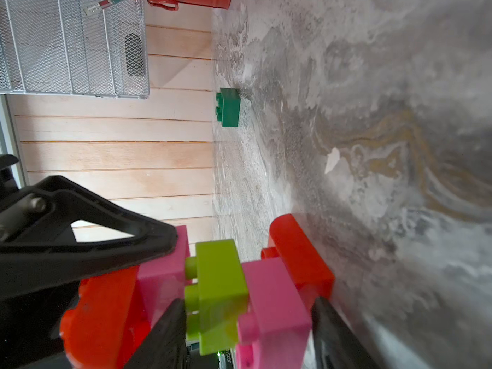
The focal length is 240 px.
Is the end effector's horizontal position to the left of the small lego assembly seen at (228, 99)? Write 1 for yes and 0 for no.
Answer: 0
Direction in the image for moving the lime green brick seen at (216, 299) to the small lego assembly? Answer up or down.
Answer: Up.
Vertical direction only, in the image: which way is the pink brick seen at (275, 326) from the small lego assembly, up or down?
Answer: Down.
